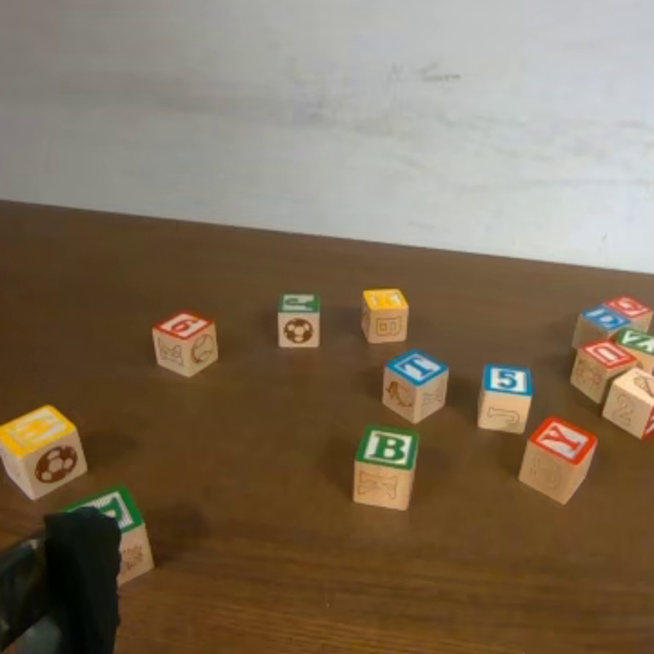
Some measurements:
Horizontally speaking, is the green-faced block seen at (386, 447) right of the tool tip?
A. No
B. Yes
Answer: A.
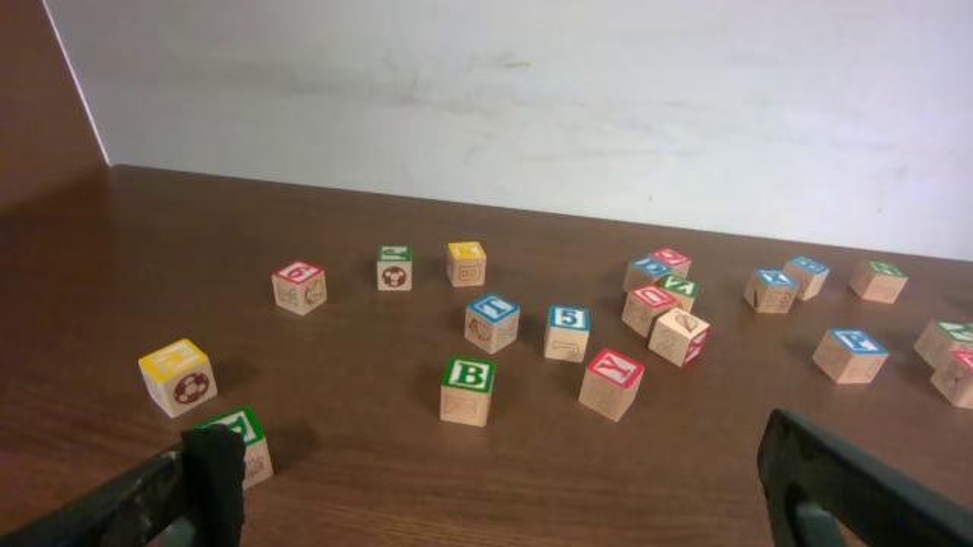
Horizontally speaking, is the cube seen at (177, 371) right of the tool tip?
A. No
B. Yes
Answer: A.
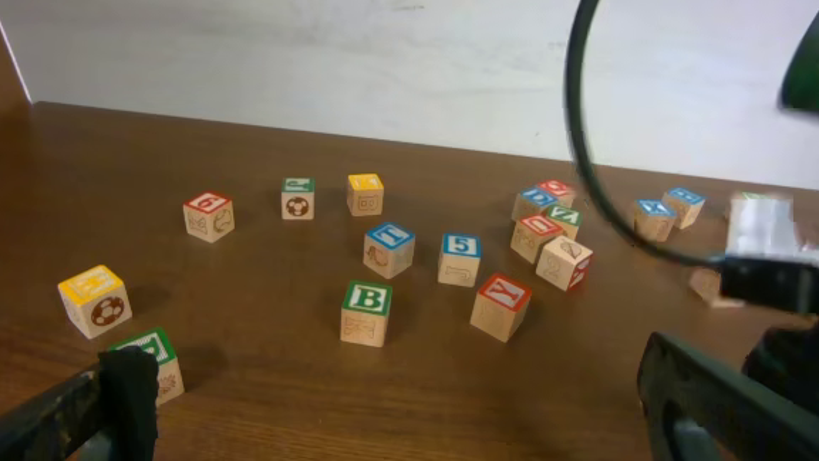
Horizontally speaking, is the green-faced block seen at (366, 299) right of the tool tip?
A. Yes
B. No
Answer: B.
